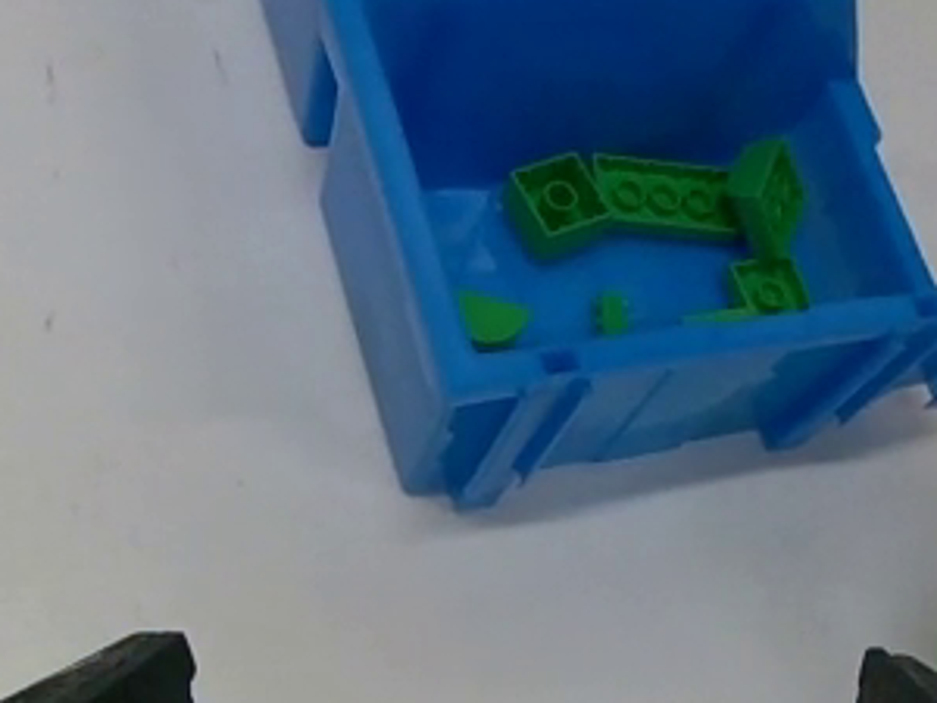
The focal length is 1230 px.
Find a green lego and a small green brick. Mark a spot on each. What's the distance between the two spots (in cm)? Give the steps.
Green lego: at (554, 207), depth ≈ 48.5 cm
Small green brick: at (769, 195), depth ≈ 51.3 cm
Offset across the image ≈ 9.1 cm
Depth offset = 51.3 - 48.5 = 2.8 cm
Total distance = √(offset across the image² + depth offset²) = √(9.1² + 2.8²) = 9.5 cm
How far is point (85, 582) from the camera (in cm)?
39.9
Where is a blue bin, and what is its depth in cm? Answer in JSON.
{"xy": [491, 60], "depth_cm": 42.9}
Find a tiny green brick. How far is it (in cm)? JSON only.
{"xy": [507, 326], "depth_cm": 44.1}
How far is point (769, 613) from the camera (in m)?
0.474
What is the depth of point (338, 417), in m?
0.447
